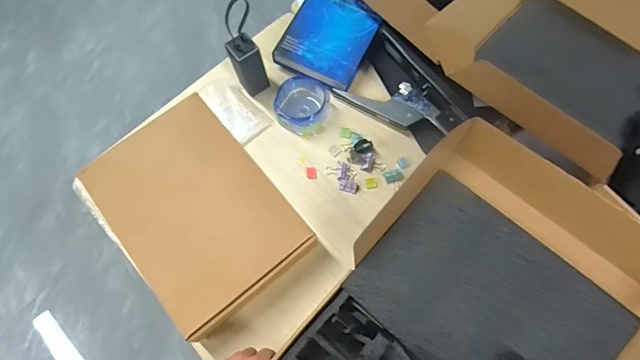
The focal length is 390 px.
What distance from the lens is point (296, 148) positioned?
79.6 cm

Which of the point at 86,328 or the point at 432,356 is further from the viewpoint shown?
the point at 86,328

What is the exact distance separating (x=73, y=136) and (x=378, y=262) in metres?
1.504

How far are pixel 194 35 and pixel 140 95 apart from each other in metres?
0.354

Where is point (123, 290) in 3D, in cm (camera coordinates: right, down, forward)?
(-69.9, 39.4, 140.4)

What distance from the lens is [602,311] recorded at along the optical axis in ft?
1.825

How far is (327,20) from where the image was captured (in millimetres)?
829

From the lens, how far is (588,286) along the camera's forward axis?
22.28 inches

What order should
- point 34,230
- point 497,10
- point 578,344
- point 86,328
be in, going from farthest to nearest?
point 34,230
point 86,328
point 497,10
point 578,344

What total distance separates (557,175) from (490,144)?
10.0 centimetres

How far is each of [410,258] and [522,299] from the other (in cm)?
16.8

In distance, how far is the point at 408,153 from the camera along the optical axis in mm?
771

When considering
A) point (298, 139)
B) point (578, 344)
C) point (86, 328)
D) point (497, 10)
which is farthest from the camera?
point (86, 328)

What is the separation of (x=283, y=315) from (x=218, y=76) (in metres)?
0.509

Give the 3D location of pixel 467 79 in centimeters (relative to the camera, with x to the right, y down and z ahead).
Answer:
(20.7, -14.2, 55.6)

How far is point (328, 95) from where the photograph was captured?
77.7cm

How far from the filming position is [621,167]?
0.571 metres

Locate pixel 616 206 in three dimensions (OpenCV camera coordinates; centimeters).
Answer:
(40.0, 3.5, 53.3)

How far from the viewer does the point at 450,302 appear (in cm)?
58.7

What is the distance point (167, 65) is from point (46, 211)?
0.765 m

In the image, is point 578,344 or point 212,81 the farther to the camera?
point 212,81

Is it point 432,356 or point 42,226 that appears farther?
point 42,226

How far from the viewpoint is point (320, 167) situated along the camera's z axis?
0.779 metres
